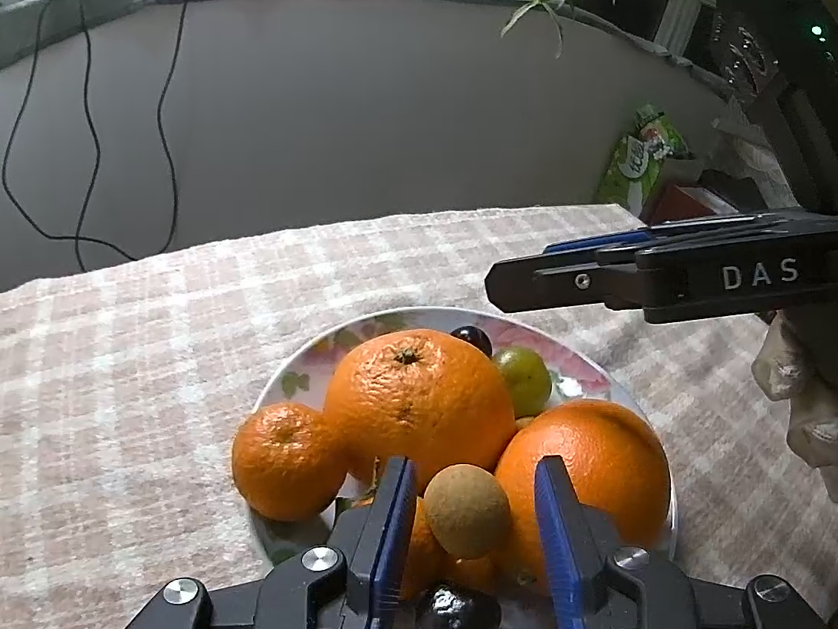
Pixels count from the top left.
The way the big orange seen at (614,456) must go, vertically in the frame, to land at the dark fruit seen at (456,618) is down.
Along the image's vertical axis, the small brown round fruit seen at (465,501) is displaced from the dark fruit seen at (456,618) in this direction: up.
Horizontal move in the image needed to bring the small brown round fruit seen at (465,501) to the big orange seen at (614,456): right.
